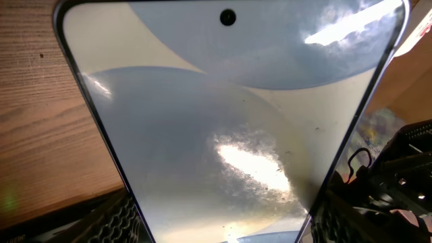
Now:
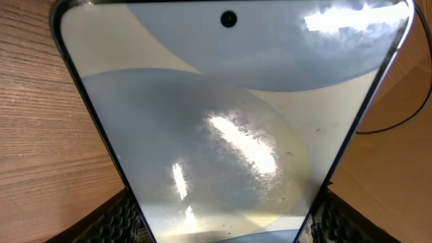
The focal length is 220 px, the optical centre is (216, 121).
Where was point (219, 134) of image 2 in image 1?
moved
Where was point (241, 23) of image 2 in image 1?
moved
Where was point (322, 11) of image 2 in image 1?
moved
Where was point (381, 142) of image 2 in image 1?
out of view
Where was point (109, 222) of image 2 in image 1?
on the gripper
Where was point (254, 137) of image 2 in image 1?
moved
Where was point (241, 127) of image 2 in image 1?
moved
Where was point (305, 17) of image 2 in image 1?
moved
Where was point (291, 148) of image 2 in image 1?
moved
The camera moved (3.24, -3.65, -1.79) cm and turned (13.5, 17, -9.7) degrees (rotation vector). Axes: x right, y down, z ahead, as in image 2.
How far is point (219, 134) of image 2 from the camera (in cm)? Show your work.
Match in image 1: it moved, so can't triangulate
Estimated depth ≈ 6.9 cm
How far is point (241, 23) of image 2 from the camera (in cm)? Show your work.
Match in image 1: it moved, so can't triangulate
Estimated depth ≈ 4.9 cm
